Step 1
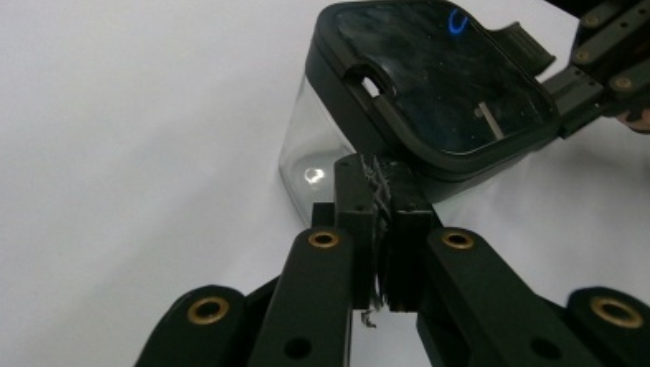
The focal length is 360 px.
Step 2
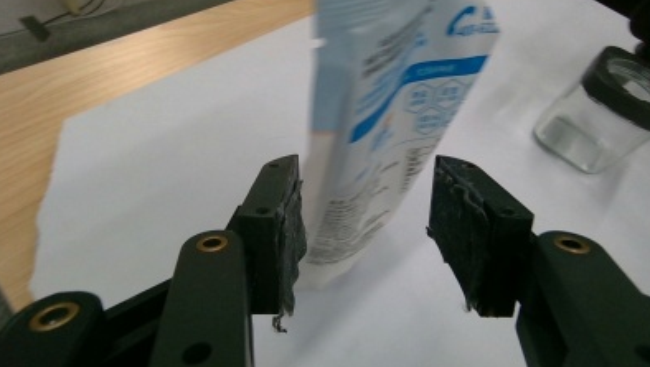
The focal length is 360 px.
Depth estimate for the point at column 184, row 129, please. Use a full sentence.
The distance from the camera to the point at column 184, row 129 is 278 mm.

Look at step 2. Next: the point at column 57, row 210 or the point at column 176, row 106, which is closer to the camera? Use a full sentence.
In the depth comparison of the point at column 57, row 210 and the point at column 176, row 106, the closer one is the point at column 57, row 210.

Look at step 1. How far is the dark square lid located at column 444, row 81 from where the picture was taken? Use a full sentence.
The z-distance from the camera to the dark square lid located at column 444, row 81 is 122 mm.

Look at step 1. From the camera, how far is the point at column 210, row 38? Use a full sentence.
The distance from the camera to the point at column 210, row 38 is 220 mm.

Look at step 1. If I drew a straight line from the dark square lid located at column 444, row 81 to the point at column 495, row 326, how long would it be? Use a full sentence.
The point at column 495, row 326 lies at a distance from the dark square lid located at column 444, row 81 of about 92 mm.

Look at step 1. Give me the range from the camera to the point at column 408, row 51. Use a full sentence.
The camera is separated from the point at column 408, row 51 by 126 mm.

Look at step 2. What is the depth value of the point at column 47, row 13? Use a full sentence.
Along the camera's viewing axis, the point at column 47, row 13 is 1322 mm out.

